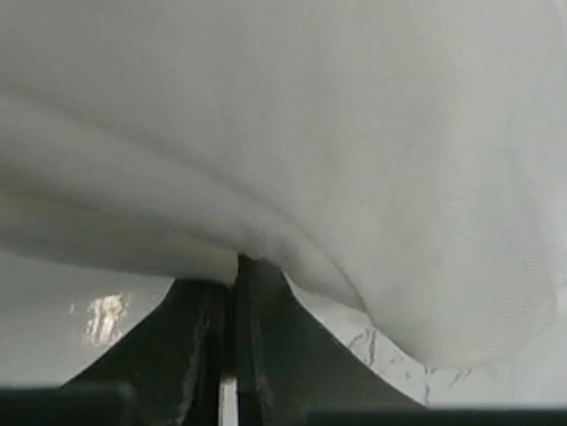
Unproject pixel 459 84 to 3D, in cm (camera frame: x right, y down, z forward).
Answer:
(3.7, -2.7, 16.2)

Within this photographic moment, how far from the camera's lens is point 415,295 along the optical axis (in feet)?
0.58

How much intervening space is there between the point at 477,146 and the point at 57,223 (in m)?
0.09

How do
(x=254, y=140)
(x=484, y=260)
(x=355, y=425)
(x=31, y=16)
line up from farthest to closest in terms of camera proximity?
(x=484, y=260)
(x=254, y=140)
(x=31, y=16)
(x=355, y=425)

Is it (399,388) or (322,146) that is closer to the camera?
(322,146)

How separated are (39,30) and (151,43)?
0.064 feet

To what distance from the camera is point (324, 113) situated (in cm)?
15.1

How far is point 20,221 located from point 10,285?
0.042 feet

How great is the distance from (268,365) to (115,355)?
0.02 metres

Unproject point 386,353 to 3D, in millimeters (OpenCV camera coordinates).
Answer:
(24, 33, 182)

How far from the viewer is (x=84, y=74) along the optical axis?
5.11 inches

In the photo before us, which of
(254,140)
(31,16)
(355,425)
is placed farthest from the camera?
(254,140)

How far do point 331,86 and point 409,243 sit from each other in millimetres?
42

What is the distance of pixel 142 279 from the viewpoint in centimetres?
14.9

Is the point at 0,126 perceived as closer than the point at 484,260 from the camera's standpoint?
Yes

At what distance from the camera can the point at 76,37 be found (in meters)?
0.13

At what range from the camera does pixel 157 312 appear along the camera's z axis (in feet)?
0.34

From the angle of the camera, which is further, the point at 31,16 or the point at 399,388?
the point at 399,388

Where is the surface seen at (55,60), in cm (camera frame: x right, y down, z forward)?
(-3.9, -2.6, 12.7)

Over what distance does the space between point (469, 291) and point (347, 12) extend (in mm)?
74

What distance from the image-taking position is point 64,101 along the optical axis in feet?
0.43

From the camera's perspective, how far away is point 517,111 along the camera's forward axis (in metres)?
0.17

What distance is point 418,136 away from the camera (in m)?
0.16
